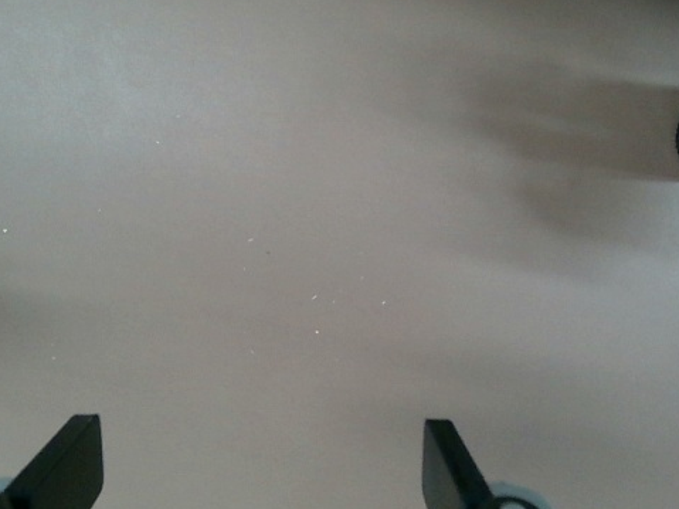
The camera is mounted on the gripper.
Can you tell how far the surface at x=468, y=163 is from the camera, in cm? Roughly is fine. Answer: 58 centimetres.
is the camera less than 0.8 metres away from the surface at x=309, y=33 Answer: Yes.
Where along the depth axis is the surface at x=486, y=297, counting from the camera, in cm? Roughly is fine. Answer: 60 centimetres.
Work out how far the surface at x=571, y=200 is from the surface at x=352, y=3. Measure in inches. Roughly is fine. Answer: 12 inches.
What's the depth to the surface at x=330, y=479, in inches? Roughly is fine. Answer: 24 inches.
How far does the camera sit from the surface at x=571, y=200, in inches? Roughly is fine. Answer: 23 inches.
